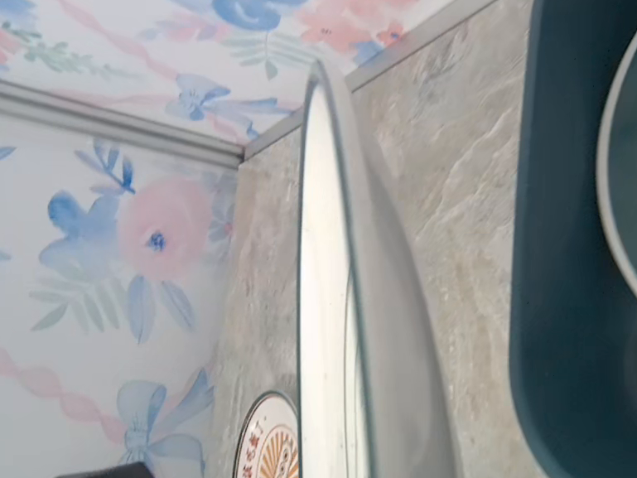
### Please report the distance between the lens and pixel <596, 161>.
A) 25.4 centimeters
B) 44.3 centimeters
A)

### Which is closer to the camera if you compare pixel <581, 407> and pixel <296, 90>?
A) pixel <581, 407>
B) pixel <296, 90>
A)

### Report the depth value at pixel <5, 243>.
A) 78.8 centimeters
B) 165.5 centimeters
A)

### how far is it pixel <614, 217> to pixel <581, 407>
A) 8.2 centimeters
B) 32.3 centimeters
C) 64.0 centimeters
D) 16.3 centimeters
A)

